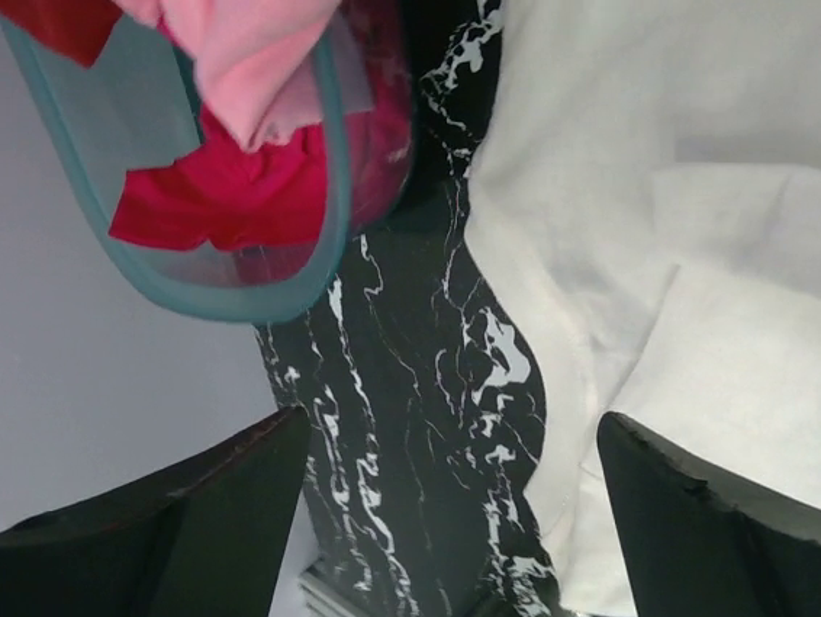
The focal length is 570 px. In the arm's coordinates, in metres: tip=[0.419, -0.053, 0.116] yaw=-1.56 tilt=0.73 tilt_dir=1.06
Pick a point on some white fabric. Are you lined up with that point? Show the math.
White fabric: at (595, 225)
Going straight down, the gripper lands at: (617, 300)
Gap right in the picture ≈ -0.013 m
Gap up in the picture ≈ 0.028 m
Picture right, in the arm's axes = (cos(yaw), sin(yaw)) = (cos(-1.56), sin(-1.56)) = (0.011, -1.000)
Picture up, in the arm's axes = (-sin(yaw), cos(yaw)) = (1.000, 0.011)
Move = gap right × picture right + gap up × picture up = -0.013 × (0.011, -1.000) + 0.028 × (1.000, 0.011) = (0.028, 0.013) m
Goal = tip + move = (0.419, -0.053) + (0.028, 0.013) = (0.447, -0.040) m
Distance to move = √(0.028² + 0.013²) = 0.031 m
Lined up (within 0.02 m)? 0.031 ≥ 0.02, so no
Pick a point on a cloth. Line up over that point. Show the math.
Cloth: at (76, 28)
Going straight down, the gripper lands at: (617, 300)
Gap right in the picture ≈ -0.222 m
Gap up in the picture ≈ 0.089 m
Picture right, in the arm's axes = (cos(yaw), sin(yaw)) = (cos(-1.56), sin(-1.56)) = (0.011, -1.000)
Picture up, in the arm's axes = (-sin(yaw), cos(yaw)) = (1.000, 0.011)
Move = gap right × picture right + gap up × picture up = -0.222 × (0.011, -1.000) + 0.089 × (1.000, 0.011) = (0.087, 0.223) m
Goal = tip + move = (0.419, -0.053) + (0.087, 0.223) = (0.506, 0.170) m
Distance to move = √(0.087² + 0.223²) = 0.239 m
Lined up already (within 0.02 m)? 0.239 ≥ 0.02, so no
